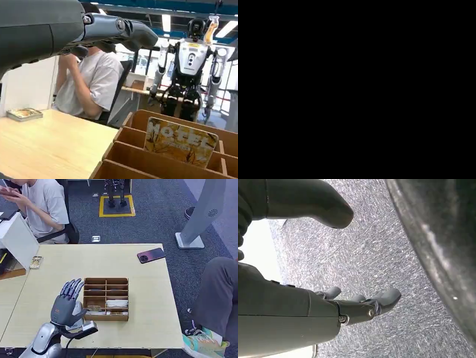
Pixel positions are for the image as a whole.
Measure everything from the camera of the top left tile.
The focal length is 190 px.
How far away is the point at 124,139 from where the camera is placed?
0.18m

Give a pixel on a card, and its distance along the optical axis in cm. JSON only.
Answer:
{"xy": [180, 141], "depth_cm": 13.9}

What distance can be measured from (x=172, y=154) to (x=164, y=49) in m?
1.93

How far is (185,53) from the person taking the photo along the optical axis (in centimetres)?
188.0

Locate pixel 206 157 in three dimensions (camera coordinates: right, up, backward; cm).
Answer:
(6.2, -4.9, -13.8)

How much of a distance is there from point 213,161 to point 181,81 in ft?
6.38

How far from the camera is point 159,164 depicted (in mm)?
147

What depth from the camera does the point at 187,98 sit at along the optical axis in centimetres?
197.9

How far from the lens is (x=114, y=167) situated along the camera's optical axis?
5.42 inches

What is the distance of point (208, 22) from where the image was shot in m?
1.92

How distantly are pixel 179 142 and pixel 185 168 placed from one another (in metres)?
0.02

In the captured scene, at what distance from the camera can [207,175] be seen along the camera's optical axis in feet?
0.45

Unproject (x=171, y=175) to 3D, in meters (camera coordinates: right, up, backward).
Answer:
(0.040, -0.066, -0.146)

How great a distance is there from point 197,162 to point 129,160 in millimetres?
51

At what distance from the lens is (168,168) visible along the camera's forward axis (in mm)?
146
